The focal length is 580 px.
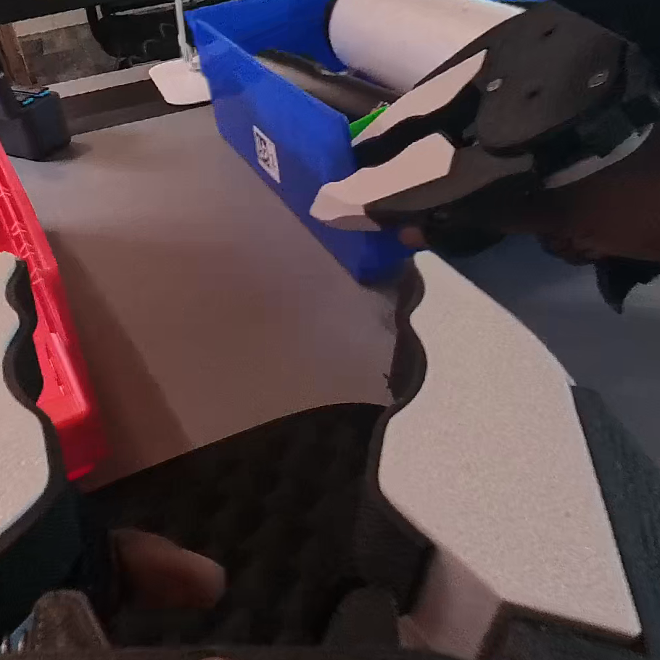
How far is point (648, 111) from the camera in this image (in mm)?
180

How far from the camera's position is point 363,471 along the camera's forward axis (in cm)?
22.2

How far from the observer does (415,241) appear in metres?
0.262

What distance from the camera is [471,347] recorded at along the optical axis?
0.101 meters

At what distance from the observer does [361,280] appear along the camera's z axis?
13.17 inches

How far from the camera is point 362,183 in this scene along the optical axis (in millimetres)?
255

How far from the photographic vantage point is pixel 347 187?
0.262 meters

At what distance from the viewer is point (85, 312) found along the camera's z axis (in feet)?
1.050

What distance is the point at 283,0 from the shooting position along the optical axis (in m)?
0.456
